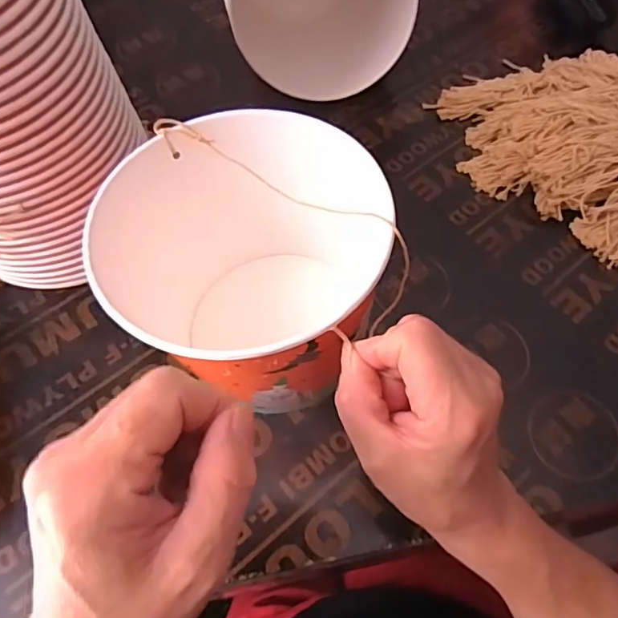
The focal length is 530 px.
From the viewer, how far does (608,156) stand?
0.410 meters

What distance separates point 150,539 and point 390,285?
280mm

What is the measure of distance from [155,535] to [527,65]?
22.01 inches

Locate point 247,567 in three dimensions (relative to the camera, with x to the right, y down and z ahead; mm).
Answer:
(-35, 160, 330)

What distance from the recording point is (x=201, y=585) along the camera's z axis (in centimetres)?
18.4

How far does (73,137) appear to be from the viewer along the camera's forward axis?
40.4 centimetres

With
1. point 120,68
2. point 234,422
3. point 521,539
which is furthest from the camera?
point 120,68

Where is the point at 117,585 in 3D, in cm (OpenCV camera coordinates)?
(-5.9, 8.8, 17.7)

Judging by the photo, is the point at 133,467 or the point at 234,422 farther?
the point at 234,422

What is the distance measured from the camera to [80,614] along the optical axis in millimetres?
180

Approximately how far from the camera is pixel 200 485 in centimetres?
19.2

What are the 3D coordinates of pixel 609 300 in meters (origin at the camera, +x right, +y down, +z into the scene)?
(0.240, -0.007, 0.387)

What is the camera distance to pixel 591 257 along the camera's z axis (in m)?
0.408

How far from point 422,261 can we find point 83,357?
10.55 inches

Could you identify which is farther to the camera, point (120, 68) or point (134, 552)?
point (120, 68)

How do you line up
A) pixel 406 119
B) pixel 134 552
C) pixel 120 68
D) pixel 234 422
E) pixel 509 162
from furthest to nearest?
pixel 120 68 → pixel 406 119 → pixel 509 162 → pixel 234 422 → pixel 134 552

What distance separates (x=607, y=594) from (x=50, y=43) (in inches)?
18.80

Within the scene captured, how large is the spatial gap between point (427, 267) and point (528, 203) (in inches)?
4.46

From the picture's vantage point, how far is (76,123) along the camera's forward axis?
1.323 ft

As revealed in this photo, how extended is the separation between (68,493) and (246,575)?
0.192 metres

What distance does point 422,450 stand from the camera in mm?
228

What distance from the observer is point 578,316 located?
1.256 ft

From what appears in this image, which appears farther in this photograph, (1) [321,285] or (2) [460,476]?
(1) [321,285]
